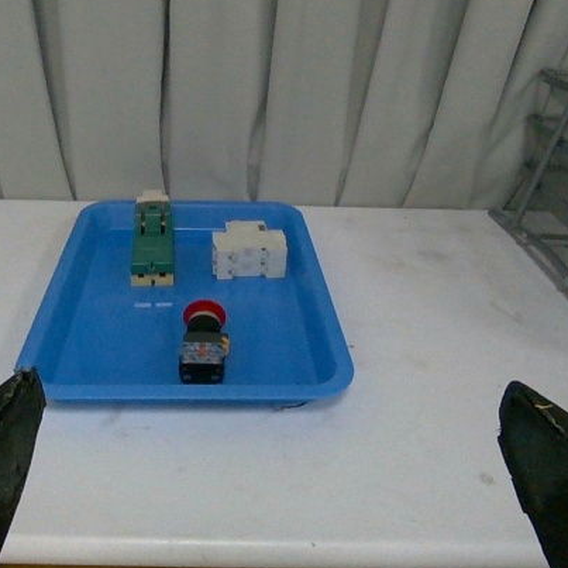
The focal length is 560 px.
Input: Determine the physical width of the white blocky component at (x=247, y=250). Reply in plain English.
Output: The white blocky component at (x=247, y=250): about 7.7 cm.
